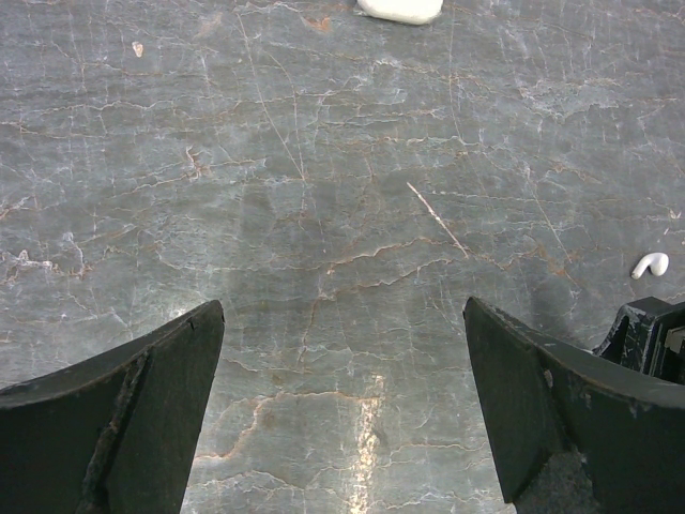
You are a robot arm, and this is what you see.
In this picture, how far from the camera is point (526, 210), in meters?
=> Roughly 0.321 m.
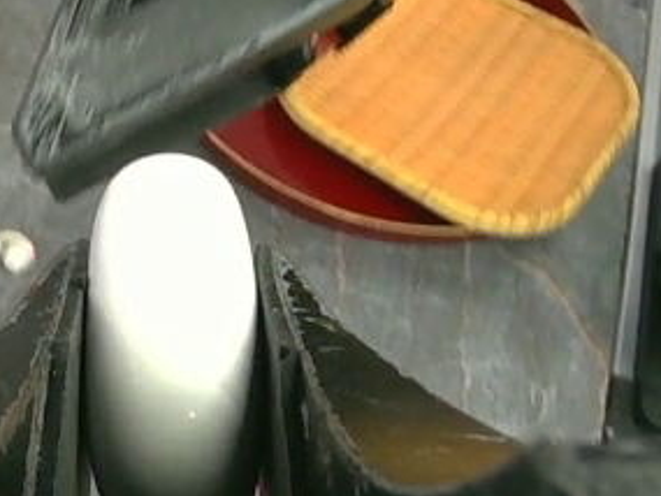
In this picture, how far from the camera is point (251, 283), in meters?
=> Roughly 0.118 m.
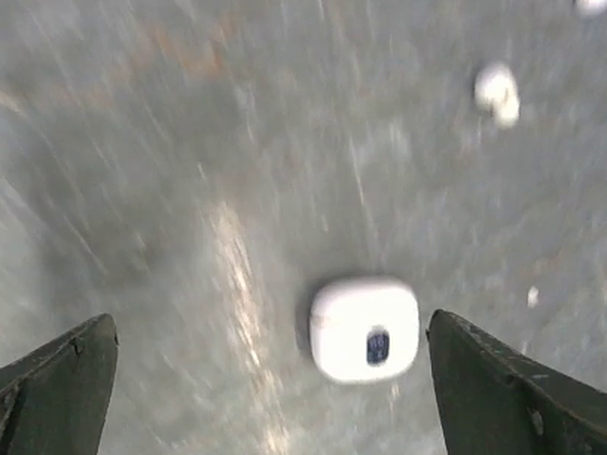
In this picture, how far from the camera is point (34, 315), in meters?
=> Roughly 0.230 m.
